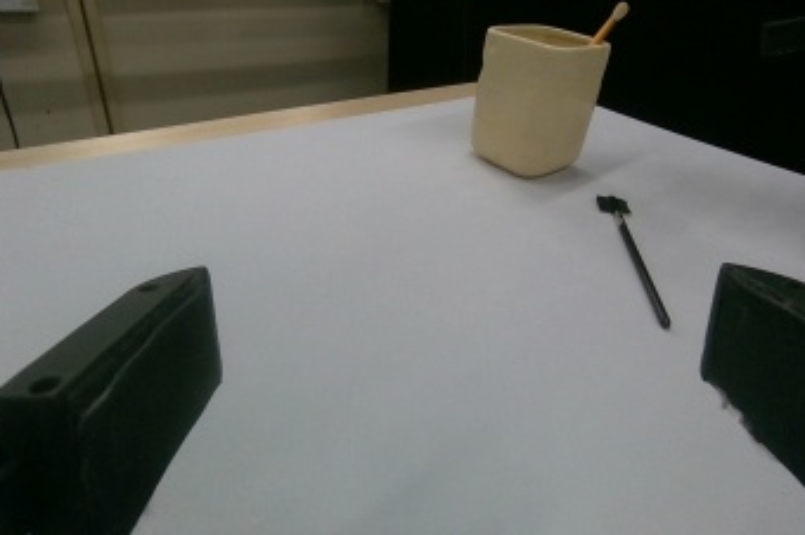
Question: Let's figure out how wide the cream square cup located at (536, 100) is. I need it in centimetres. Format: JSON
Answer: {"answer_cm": 9.9}

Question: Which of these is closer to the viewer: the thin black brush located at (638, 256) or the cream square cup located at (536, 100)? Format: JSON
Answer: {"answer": "thin black brush"}

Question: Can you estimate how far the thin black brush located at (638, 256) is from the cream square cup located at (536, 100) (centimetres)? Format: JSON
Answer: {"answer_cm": 14.5}

